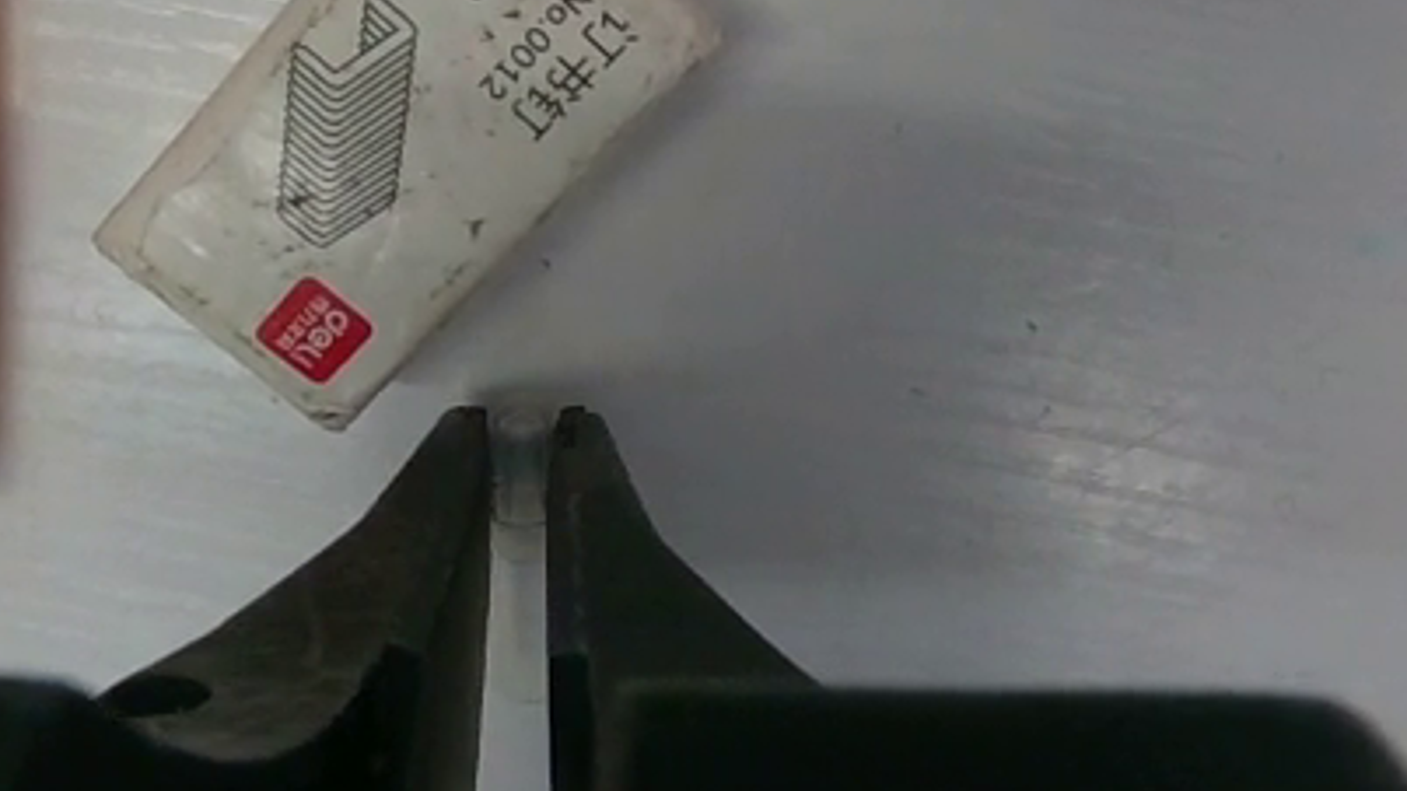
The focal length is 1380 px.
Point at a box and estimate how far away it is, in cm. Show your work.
Location: (411, 110)
Edges: (286, 5), (524, 237)
Apparent span = √((524 - 286)² + (237 - 5)²) = 332 px
True span ≈ 2.9 cm
Depth = focal length · true span / apparent span = 1380 · 2.9 / 332 = 12.1 cm
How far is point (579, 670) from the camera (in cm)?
8.1
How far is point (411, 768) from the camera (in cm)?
7.4
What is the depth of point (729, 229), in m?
0.141
